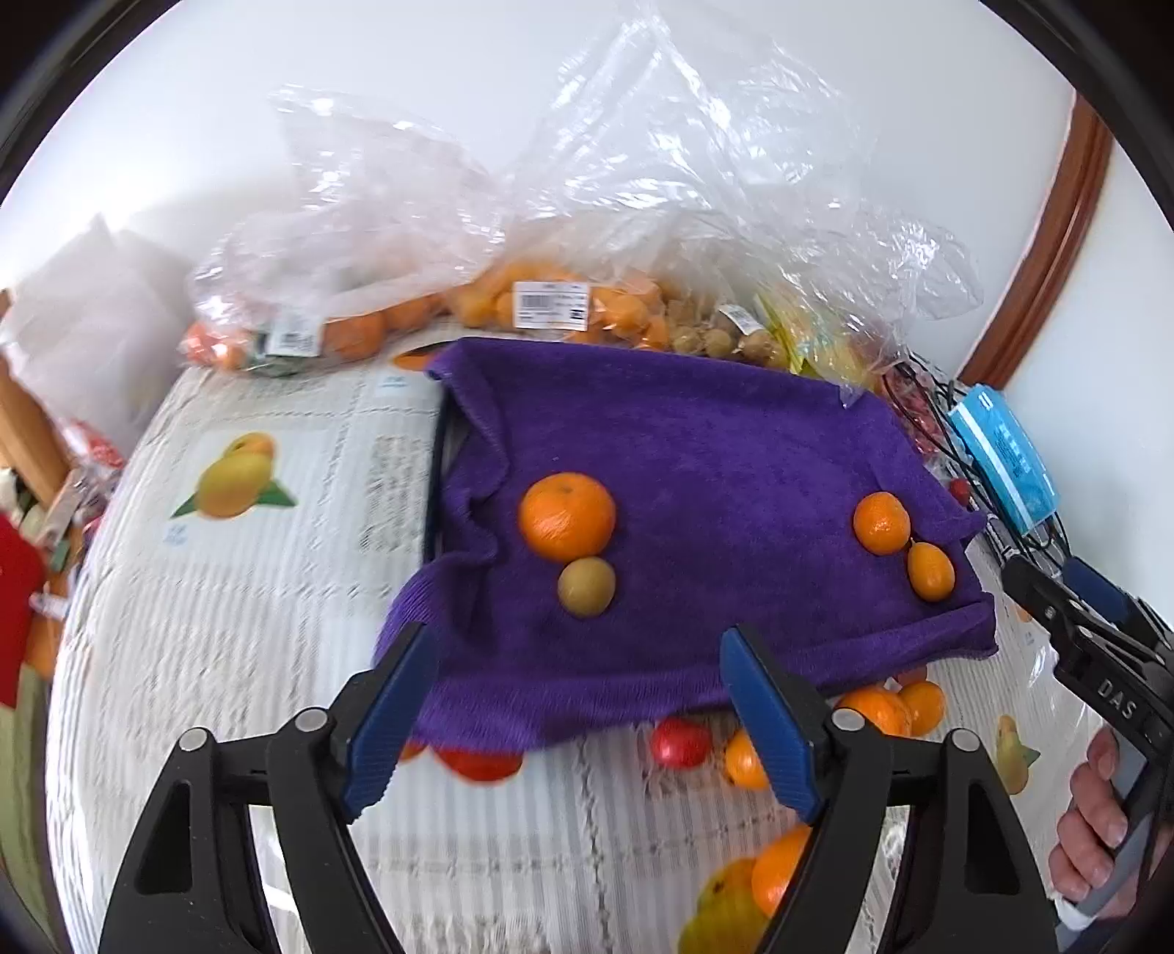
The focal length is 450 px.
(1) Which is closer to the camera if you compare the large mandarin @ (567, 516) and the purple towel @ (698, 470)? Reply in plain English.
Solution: It's the large mandarin.
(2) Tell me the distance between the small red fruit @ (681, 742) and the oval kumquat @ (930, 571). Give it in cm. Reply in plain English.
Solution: Just about 20.2 centimeters.
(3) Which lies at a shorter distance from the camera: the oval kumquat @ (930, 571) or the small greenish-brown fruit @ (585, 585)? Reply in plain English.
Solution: The nearer one is the small greenish-brown fruit.
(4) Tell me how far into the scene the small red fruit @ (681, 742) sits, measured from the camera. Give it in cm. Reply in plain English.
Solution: It's about 15.3 centimeters away.
